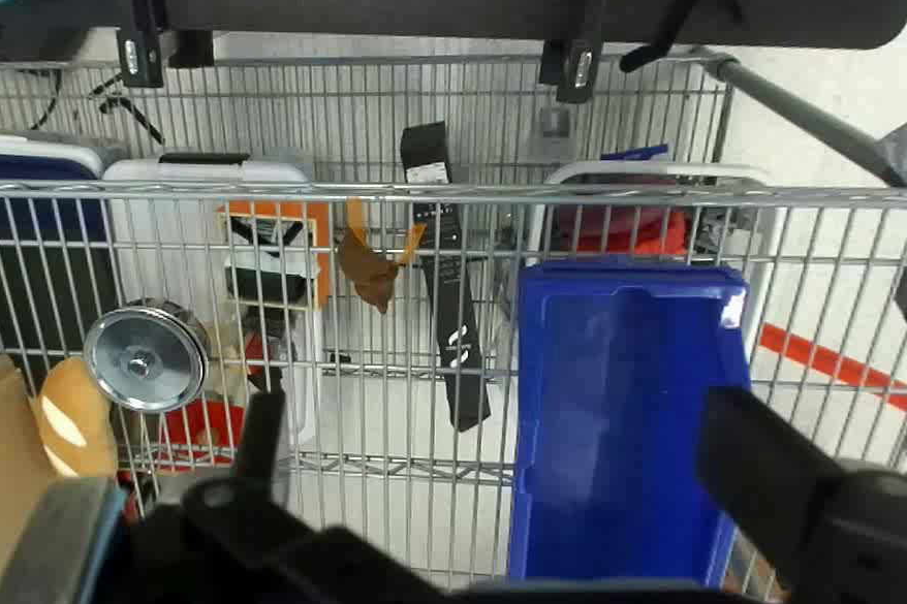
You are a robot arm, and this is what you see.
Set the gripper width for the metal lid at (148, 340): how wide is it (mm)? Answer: 99
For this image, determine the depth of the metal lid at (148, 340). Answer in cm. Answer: 59.7
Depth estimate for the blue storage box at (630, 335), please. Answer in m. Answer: 0.540
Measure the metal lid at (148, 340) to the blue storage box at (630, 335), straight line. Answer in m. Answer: 0.364
